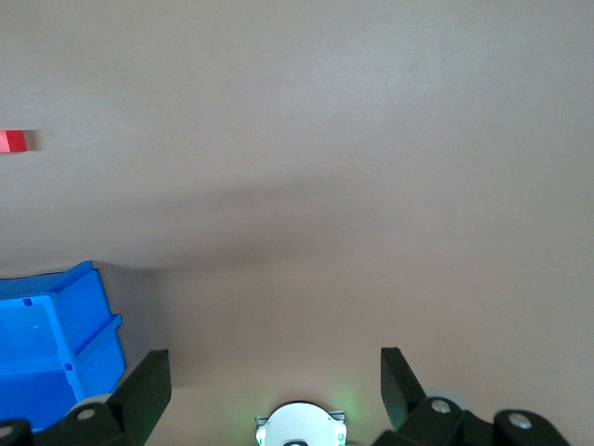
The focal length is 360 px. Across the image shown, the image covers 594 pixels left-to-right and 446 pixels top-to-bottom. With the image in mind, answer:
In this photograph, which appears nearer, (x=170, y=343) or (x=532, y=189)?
(x=532, y=189)

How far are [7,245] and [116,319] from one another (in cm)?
24.4

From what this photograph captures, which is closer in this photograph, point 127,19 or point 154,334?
point 127,19

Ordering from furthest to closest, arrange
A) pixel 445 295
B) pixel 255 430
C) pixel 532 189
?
pixel 255 430, pixel 445 295, pixel 532 189

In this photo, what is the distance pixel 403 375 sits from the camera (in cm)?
12.3

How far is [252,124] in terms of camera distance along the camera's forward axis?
59.5cm

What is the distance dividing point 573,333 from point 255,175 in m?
0.657

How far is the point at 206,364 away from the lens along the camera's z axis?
720 mm

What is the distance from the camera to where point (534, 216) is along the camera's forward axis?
2.015ft

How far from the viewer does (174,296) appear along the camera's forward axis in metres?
0.684

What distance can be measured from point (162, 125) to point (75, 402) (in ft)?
1.674

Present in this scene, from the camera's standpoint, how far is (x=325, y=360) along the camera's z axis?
0.705 meters

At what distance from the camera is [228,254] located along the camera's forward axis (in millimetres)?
656

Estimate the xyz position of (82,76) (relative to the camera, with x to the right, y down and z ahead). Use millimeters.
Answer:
(-358, -244, 586)

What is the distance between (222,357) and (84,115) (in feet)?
1.665

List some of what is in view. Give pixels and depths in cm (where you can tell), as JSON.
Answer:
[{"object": "bin", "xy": [51, 345]}, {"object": "red cube", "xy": [14, 141], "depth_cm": 59.3}]

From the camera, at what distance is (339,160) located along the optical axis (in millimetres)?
604

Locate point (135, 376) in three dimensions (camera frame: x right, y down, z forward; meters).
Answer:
(-0.057, 0.053, 0.125)
